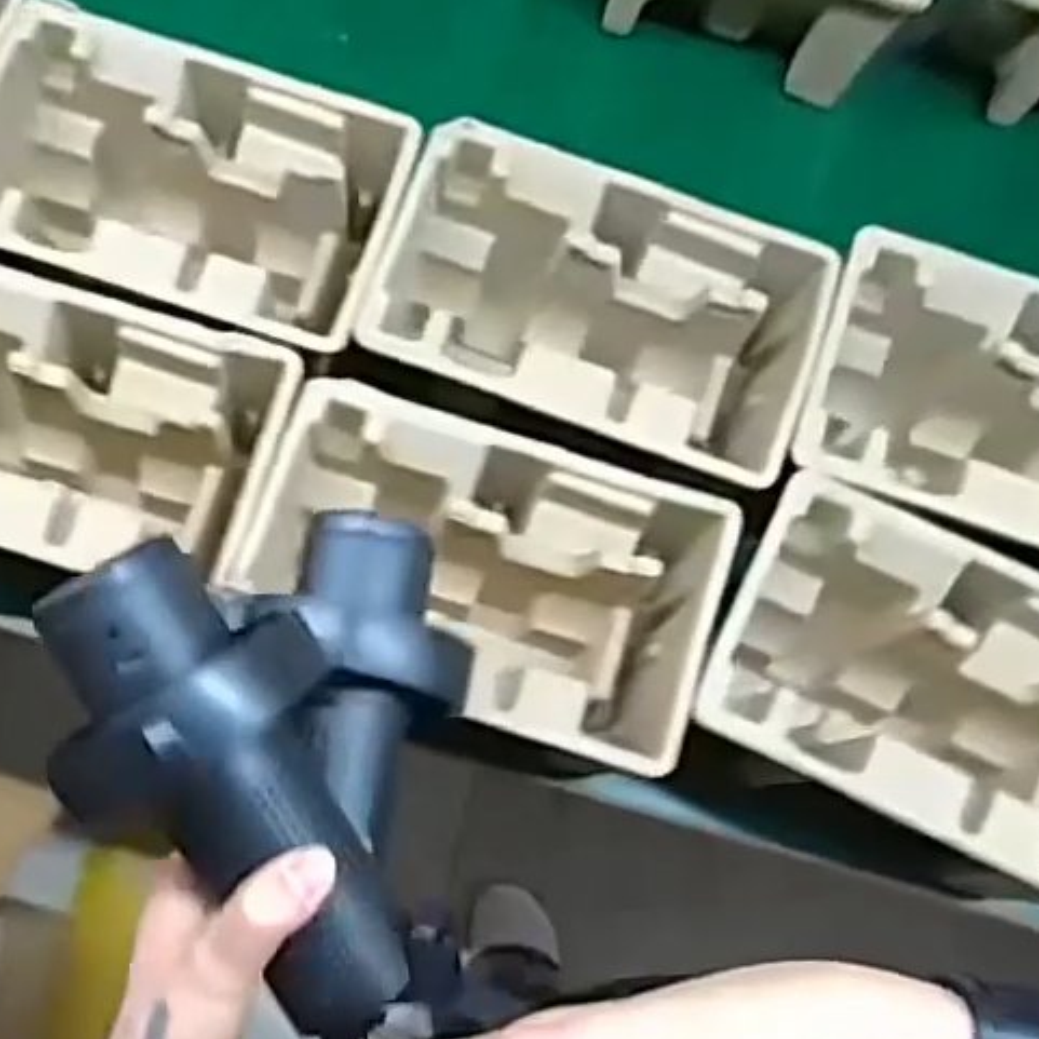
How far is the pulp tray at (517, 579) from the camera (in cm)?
63.1
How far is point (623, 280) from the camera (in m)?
0.613
